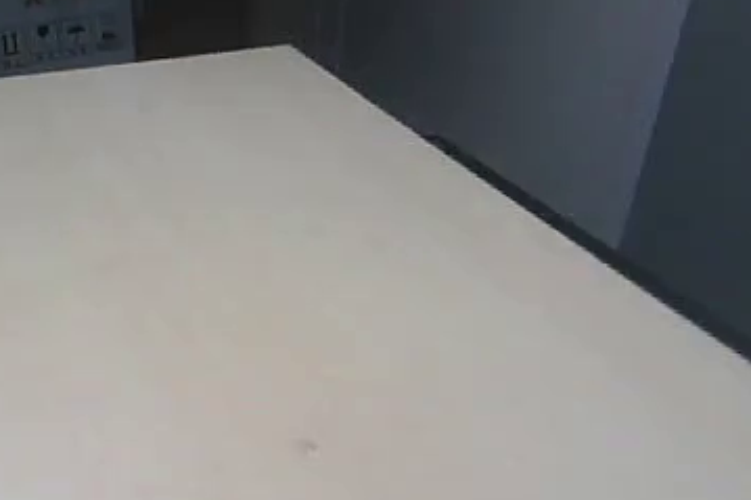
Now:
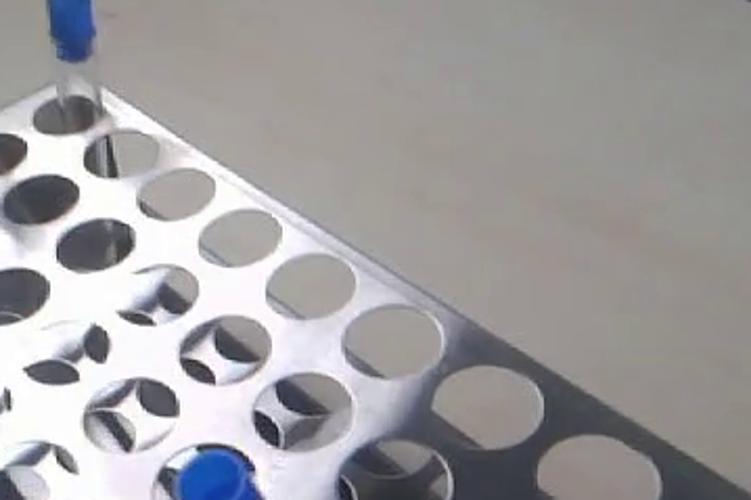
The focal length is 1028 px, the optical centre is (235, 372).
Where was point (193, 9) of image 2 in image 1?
[422, 475]
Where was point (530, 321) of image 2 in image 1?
out of view
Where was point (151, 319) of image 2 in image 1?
out of view
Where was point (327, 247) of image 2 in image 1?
out of view
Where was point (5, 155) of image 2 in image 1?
out of view
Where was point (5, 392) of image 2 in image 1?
out of view
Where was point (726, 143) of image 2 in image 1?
out of view
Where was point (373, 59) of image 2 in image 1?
out of view
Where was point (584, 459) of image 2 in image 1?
out of view
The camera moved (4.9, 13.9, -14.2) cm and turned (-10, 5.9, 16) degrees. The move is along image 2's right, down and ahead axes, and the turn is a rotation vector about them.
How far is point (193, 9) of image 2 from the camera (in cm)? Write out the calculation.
Same point in image 1: (422, 475)
Lens distortion: small
Corrected for the turn = (422, 475) rotated by (10, -5.9, -16) degrees = (312, 257)
Shift in y = 257 - 9 = 248 px
Pixels from centre = 257 - 372 = -115 px
Depth = (focal length * move down - pixels from centre * move ahead) / shift = (1028 * 13.9 - (-115) * (-14.2)) / 248 = (14289.2 - 1633) / 248 = 12656.2 / 248 = 51.0 cm
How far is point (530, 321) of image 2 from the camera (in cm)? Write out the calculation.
Same point in image 1: out of view, so can't triangulate
Depth by eye: about 34.1 cm
